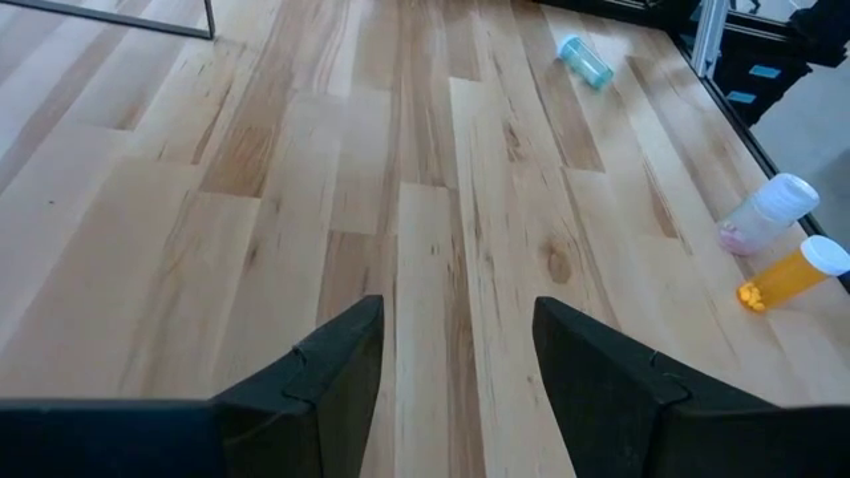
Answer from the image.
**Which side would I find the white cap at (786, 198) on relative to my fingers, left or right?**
right

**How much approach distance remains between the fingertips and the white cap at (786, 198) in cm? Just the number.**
19.4

